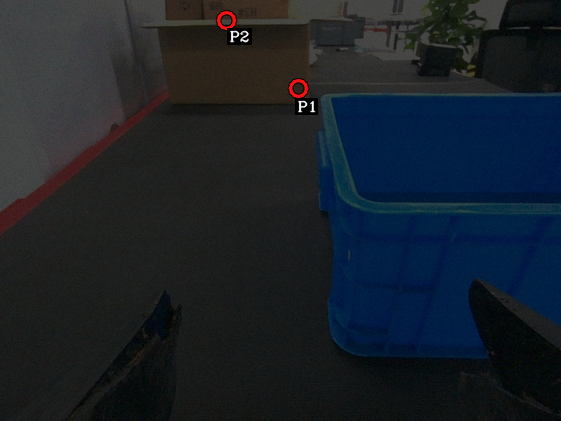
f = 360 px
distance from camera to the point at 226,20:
107.0 cm.
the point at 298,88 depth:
115.8 cm.
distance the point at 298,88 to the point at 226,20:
29.4 cm.
